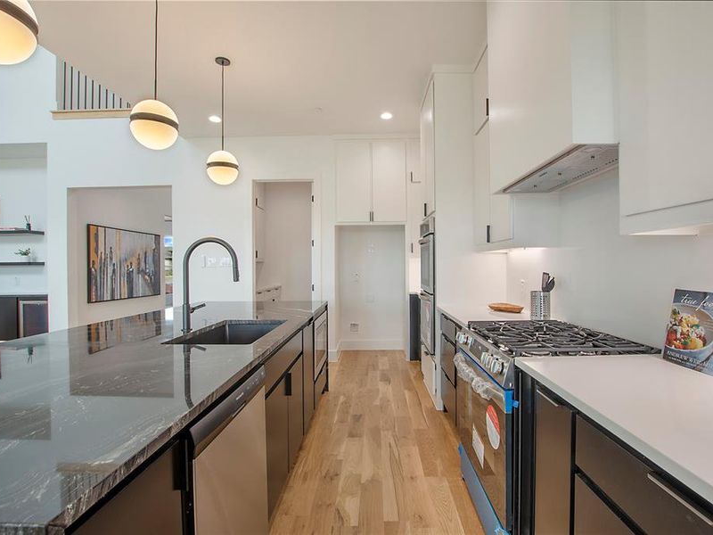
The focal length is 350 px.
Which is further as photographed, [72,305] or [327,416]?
[72,305]

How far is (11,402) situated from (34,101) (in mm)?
5633

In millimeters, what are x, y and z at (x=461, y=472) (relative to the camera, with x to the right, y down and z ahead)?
(608, 1179, 1990)

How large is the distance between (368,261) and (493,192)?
3.25m

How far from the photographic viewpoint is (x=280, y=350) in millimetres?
1637

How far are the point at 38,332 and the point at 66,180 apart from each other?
7.15 feet

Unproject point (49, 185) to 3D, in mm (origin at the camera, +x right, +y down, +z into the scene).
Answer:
(-3911, -1053, 4695)

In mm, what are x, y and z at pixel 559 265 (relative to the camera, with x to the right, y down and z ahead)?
(1223, -13, 2046)

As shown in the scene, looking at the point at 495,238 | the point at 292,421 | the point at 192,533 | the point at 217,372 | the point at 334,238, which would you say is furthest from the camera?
the point at 334,238

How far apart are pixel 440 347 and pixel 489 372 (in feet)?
4.43

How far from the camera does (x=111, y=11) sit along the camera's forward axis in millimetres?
2436

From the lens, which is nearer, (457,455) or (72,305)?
(457,455)

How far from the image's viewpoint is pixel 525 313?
7.86 ft

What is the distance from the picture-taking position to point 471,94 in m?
2.90

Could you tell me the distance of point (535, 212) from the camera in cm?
205

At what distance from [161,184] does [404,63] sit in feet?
11.4

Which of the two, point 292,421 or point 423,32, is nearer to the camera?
point 292,421

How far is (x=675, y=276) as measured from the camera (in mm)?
1218

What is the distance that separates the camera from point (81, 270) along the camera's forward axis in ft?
16.2

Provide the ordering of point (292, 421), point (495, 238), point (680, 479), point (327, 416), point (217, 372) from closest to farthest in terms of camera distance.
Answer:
point (680, 479)
point (217, 372)
point (292, 421)
point (495, 238)
point (327, 416)

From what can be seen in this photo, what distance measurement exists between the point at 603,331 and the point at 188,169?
4.80 m

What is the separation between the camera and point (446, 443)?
235cm

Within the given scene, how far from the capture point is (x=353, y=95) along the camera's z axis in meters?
3.50
